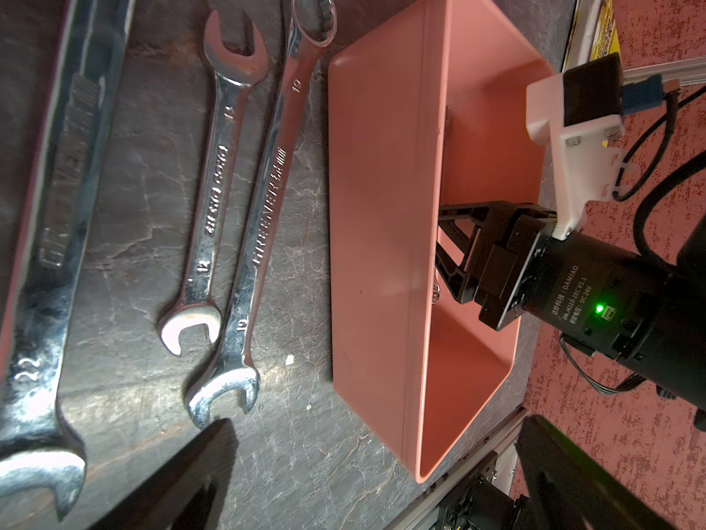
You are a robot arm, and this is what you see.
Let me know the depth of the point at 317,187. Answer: 7.5 inches.
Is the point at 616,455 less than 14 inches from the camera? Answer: No.
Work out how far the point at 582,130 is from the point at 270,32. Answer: 7.0 inches.
